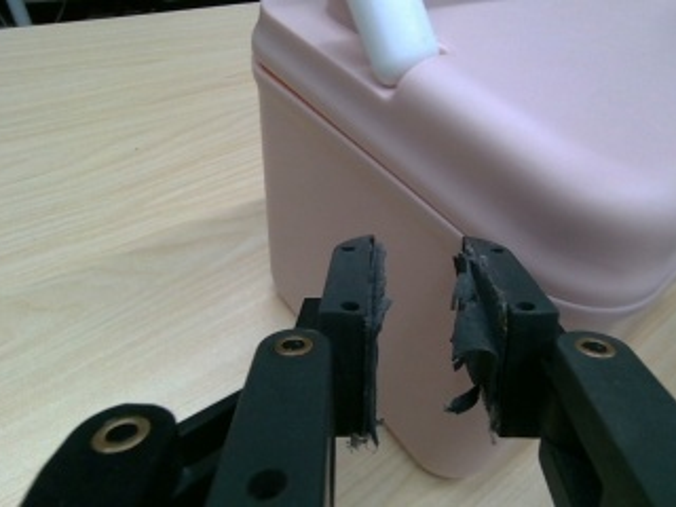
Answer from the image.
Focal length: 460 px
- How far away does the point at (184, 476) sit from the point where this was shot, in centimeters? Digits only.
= 6.5
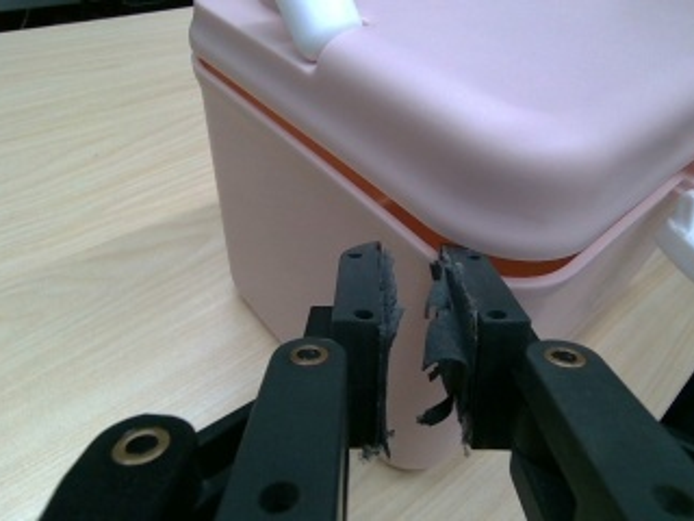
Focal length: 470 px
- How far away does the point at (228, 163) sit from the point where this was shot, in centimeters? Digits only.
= 18.8
